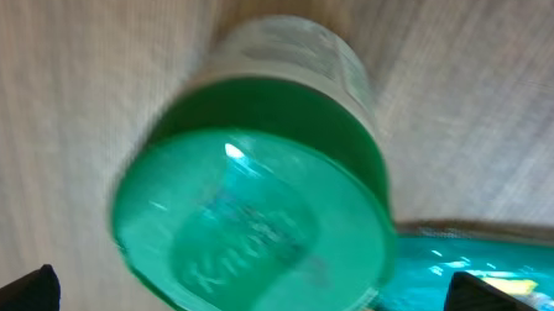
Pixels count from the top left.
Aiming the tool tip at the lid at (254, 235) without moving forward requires 0.001 meters to the right and 0.018 meters up.
